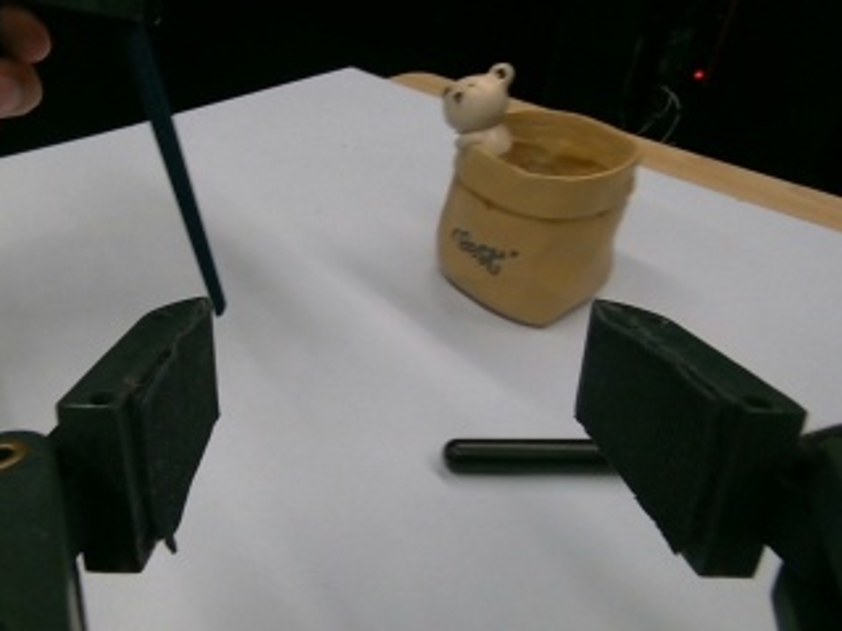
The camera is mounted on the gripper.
[request] Can you estimate how wide the tan bear-topped ceramic cup actually is?
A. 0.075m B. 0.046m
[reply] A.
[request] please estimate depth for the tan bear-topped ceramic cup
A. 0.407m B. 1.271m C. 0.719m D. 0.230m
[reply] D.
